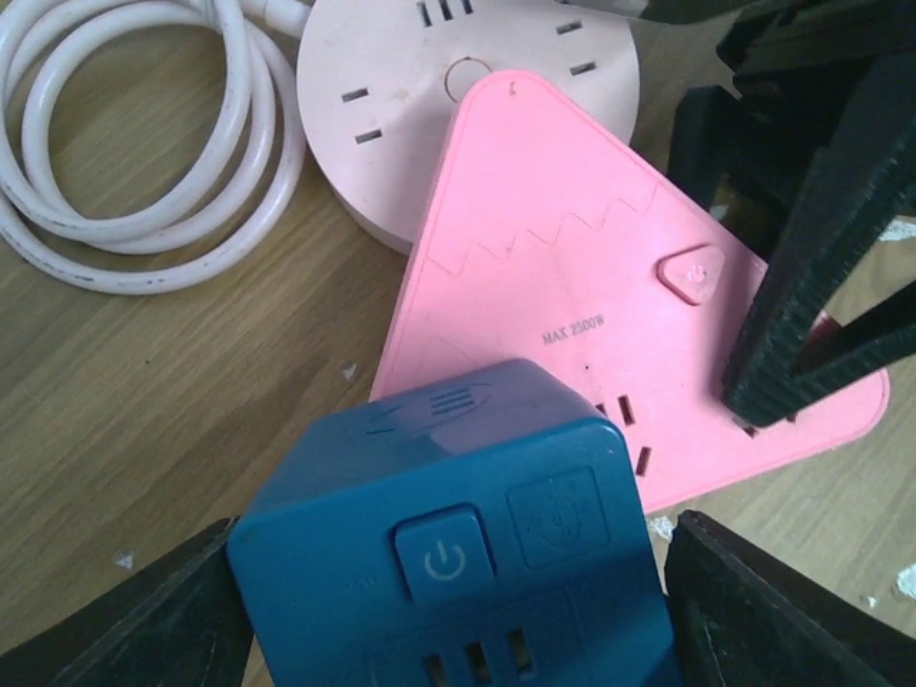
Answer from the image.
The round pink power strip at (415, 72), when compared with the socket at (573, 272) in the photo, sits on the left.
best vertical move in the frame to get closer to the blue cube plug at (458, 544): up
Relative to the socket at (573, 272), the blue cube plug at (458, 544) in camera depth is closer.
